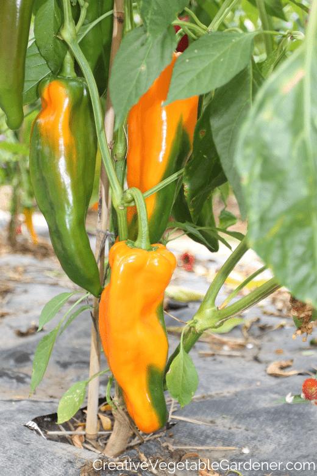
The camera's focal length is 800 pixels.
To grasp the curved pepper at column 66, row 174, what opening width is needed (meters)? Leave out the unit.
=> 0.053
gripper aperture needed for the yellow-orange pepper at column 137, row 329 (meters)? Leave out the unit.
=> 0.055
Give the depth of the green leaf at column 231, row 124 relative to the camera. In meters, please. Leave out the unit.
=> 0.595
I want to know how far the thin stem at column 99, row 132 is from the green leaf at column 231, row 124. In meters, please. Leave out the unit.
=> 0.115
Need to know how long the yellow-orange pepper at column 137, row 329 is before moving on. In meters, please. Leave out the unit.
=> 0.160
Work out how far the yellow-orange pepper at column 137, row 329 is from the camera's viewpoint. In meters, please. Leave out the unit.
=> 0.684
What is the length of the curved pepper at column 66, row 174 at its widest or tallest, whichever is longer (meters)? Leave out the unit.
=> 0.177
